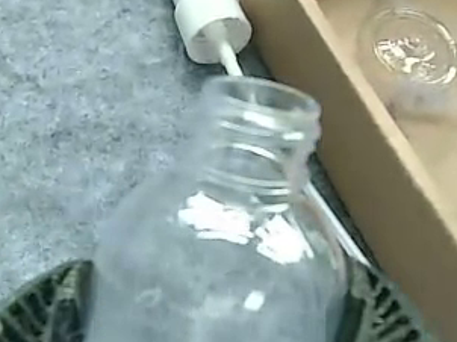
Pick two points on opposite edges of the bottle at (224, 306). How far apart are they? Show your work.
Physical size ≈ 4.0 cm
Edge pixels: (95, 282), (325, 325)
Size in the image = √((325 - 95)² + (325 - 282)²) = 234 px
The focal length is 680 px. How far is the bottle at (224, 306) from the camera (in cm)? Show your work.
Distance = focal length · physical size / size in the image = 680 · 4.0 / 234 = 11.6 cm
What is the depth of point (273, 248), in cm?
11.1
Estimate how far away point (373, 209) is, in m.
0.196
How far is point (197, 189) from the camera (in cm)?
11.6
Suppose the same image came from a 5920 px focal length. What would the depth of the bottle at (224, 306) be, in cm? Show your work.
Distance = focal length · physical size / size in the image = 5920 · 4.0 / 234 = 101.2 cm
